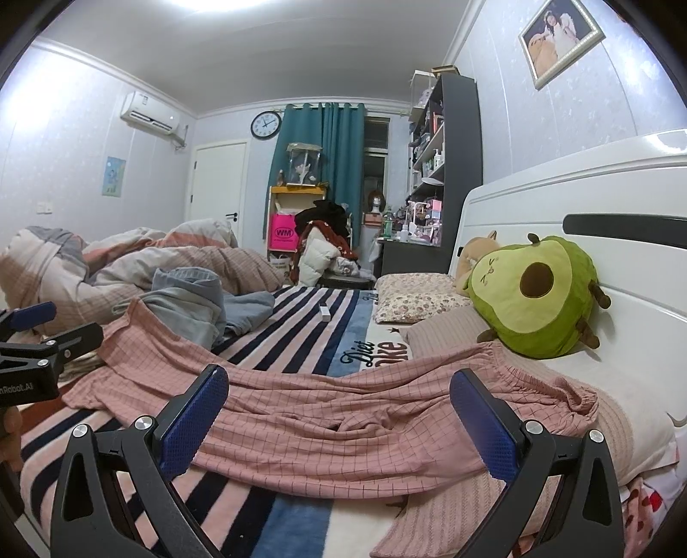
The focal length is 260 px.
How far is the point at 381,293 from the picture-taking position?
3.821 feet

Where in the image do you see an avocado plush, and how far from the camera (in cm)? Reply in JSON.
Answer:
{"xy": [537, 292], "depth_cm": 44.3}

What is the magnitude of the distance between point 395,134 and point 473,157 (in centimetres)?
185.6

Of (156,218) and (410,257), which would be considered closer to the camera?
(410,257)

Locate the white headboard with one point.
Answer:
(558,198)

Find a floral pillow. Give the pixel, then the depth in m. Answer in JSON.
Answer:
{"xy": [412, 296], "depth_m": 0.938}

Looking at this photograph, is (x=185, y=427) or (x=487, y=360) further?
(x=487, y=360)

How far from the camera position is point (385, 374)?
0.477 meters

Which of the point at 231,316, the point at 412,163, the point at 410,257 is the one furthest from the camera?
the point at 412,163

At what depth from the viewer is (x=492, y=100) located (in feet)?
3.446

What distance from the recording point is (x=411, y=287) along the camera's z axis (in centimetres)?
115.1

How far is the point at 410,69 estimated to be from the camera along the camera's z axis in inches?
75.28

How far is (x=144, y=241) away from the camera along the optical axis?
0.788 m

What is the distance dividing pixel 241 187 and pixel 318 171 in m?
1.059

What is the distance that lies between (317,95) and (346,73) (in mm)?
629

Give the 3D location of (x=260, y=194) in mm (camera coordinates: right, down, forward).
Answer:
(-959, -1229, 3076)

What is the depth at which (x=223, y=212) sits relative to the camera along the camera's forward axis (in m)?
3.162

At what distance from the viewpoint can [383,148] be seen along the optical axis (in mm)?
2892

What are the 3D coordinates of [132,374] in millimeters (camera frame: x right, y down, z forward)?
(-431, 174, 414)

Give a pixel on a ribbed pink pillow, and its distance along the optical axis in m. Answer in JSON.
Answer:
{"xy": [451, 498], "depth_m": 0.185}

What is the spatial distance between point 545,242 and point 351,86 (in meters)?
3.008
